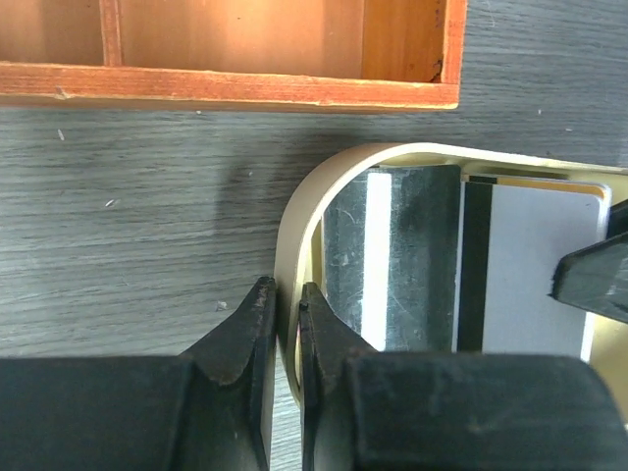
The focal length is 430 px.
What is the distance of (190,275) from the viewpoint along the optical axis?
14.9 centimetres

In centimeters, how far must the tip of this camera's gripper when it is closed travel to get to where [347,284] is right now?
2.4

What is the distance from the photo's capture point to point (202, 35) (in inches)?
5.19

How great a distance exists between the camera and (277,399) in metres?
0.175

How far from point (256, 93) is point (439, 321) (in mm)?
113

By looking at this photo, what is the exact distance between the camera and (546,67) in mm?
189

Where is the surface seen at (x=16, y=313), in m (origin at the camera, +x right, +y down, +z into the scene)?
(-0.096, 0.025, 0.130)

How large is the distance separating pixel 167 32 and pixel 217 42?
1.5 centimetres

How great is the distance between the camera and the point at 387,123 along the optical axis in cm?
16.6

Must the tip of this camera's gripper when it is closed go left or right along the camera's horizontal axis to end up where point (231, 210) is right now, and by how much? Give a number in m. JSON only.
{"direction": "left", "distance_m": 0.019}

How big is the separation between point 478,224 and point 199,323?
107 millimetres

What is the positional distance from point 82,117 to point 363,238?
3.93 inches

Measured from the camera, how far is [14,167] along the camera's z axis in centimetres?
12.1

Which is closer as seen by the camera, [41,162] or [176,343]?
[41,162]

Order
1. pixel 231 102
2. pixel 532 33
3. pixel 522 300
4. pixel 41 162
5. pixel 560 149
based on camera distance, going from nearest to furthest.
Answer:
pixel 231 102
pixel 41 162
pixel 522 300
pixel 532 33
pixel 560 149

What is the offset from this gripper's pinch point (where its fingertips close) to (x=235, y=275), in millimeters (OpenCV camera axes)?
(-19, -4, 7)

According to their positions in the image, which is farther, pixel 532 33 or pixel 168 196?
pixel 532 33

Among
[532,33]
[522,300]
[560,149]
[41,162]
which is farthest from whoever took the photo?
[560,149]

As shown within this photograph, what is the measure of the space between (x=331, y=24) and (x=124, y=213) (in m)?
0.095

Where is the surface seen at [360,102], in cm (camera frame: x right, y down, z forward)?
(1.2, -3.4, 10.8)

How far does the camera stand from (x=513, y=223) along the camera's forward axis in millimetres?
143

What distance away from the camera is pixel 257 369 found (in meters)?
0.071

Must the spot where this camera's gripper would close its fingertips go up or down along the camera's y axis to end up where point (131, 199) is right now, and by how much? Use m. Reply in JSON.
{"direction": "up", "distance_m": 0.031}

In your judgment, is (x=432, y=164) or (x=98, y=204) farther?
(x=432, y=164)

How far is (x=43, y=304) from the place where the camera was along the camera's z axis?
133mm

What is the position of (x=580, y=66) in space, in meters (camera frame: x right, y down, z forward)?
(0.120, -0.077, 0.197)

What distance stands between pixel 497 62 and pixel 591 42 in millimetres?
53
